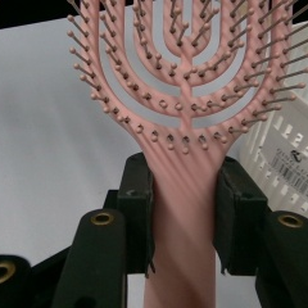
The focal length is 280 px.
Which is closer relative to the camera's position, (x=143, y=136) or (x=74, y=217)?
(x=143, y=136)

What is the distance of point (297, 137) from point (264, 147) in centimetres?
3.1

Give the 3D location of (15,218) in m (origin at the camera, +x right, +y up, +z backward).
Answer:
(-0.107, -0.050, -0.215)

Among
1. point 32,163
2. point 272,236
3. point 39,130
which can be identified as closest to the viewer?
point 272,236

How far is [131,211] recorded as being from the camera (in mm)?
67

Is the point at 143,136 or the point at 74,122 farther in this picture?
the point at 74,122

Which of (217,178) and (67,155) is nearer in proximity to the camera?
(217,178)

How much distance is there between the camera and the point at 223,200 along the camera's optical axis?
76mm

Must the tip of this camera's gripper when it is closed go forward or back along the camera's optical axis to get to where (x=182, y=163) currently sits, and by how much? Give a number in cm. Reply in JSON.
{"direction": "back", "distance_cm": 3.7}

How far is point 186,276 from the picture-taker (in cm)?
8.0

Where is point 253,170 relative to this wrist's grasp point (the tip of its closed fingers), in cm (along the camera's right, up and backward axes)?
(6.8, -0.6, -10.2)

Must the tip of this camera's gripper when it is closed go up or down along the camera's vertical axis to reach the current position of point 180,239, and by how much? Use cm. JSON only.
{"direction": "down", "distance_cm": 1.8}

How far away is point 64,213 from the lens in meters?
0.217

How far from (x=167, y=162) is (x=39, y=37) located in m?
0.413

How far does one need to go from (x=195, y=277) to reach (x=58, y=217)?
16.1 cm

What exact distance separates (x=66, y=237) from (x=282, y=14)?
19.1 centimetres

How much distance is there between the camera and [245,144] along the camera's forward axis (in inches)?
8.79

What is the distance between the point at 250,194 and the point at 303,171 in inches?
4.37

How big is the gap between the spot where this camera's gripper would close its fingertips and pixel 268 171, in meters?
0.109

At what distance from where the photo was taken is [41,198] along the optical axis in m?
0.227

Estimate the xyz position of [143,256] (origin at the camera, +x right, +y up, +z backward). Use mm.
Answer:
(-3, -25, -69)

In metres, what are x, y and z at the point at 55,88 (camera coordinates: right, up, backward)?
(-0.115, 0.078, -0.327)

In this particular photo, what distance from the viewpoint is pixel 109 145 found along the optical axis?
0.266 m

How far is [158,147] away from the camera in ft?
0.247

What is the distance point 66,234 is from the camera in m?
0.206

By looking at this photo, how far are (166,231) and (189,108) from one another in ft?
0.115

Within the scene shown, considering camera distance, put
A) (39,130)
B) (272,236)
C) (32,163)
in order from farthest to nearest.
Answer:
(39,130) → (32,163) → (272,236)
